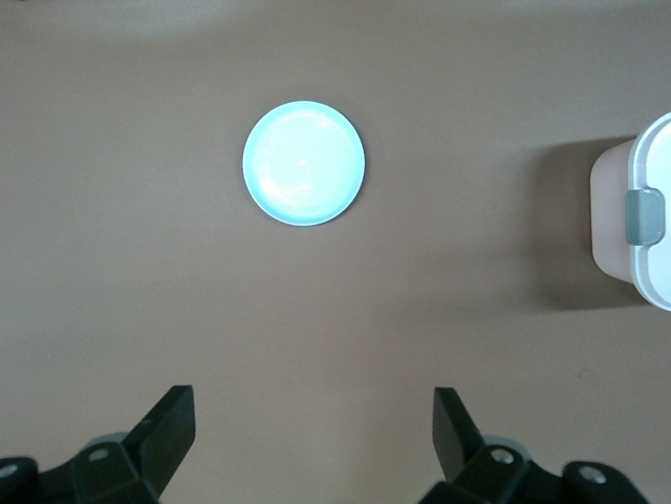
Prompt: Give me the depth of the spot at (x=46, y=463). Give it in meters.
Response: It's roughly 0.705 m from the lens.

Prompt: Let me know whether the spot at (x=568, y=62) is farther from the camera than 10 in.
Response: yes

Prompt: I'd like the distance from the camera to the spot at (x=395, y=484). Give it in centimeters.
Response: That's 67.8 cm.

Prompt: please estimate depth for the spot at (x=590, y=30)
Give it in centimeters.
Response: The depth is 59.2 cm.

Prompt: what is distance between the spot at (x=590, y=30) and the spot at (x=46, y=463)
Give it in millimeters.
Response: approx 1126 mm

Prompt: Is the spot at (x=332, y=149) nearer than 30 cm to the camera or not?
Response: no

